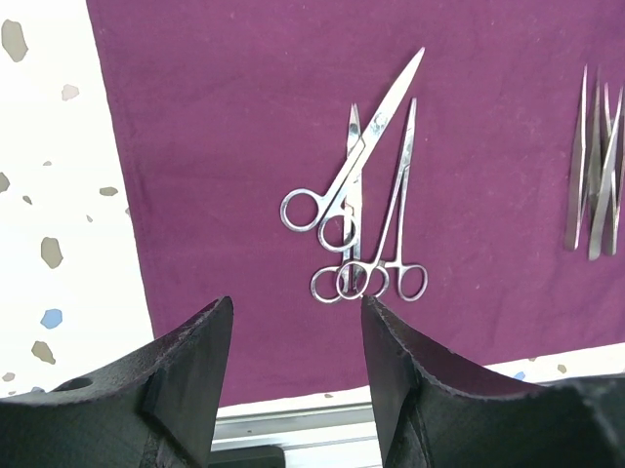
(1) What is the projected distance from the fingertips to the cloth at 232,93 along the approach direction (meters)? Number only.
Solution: 0.133
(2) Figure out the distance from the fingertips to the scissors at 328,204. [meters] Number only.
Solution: 0.114
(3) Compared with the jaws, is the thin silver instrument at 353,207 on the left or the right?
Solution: right
